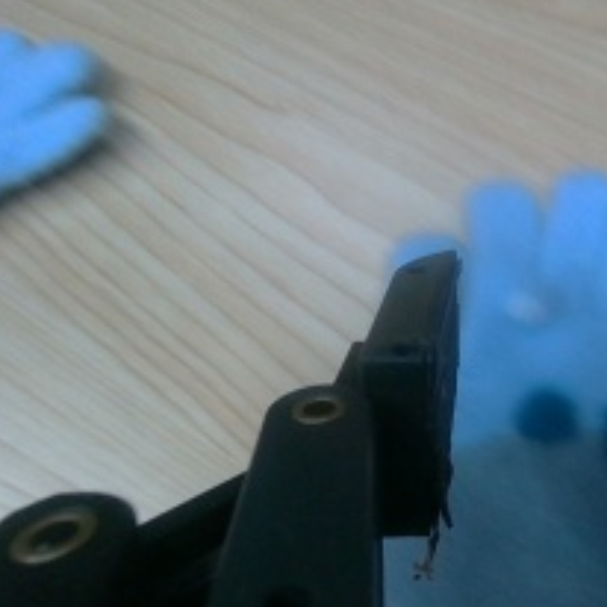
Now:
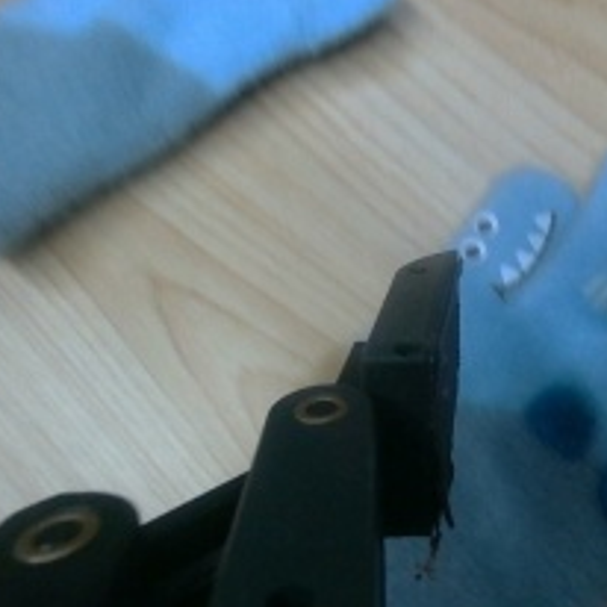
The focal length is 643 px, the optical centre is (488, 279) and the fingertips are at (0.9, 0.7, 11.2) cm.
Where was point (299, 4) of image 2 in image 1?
[5, 141]
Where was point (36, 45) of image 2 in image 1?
out of view
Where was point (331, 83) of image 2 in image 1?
[47, 206]
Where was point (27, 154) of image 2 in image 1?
out of view
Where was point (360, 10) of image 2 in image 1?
[66, 141]
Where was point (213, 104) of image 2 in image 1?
out of view
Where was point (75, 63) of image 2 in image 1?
out of view
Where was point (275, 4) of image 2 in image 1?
out of view
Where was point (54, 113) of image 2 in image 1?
out of view
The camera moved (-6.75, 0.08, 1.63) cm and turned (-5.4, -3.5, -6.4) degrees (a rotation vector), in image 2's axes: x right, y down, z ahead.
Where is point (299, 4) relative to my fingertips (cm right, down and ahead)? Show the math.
In image 1: (5, 141)
Lens distortion: small
Corrected for the turn = (5, 141) rotated by (5.4, 3.5, 6.4) degrees = (72, 33)
Disparity in x = 72 − 299 = -227 px
Pixels from centre = 72 − 488 = -416 px
Depth = (focal length × move right − pixels from centre × move ahead) ÷ disparity = (643 × (-6.75) − (-416) × 1.63) ÷ (-227) = (-4340.25 − (-678.08)) ÷ (-227) = -3662.17 ÷ (-227) = 16.1 cm
Right of the camera = (x − centre x) × depth ÷ focal length = (299 − 488) × 16.1 ÷ 643 = -4.7 cm
Down from the camera = (y − centre y) × depth ÷ focal length = (4 − 279) × 16.1 ÷ 643 = -6.9 cm
Offset = (right, down, depth) − fingertips = (-4.7, -6.9, 16.1) − (0.9, 0.7, 11.2) = (-5.6, -7.6, 4.9) cm
Between the fingers? no
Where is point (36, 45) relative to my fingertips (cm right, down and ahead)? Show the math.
In image 1: out of view, so can't triangulate
Estimated depth ≈ 15.2 cm
Right of the camera = (x − centre x) × depth ÷ focal length = (36 − 488) × 15.2 ÷ 643 = -10.7 cm
Down from the camera = (y − centre y) × depth ÷ focal length = (45 − 279) × 15.2 ÷ 643 = -5.5 cm
Offset = (right, down, depth) − fingertips = (-10.7, -5.5, 15.2) − (0.9, 0.7, 11.2) = (-11.6, -6.2, 4.0) cm
Between the fingers? no
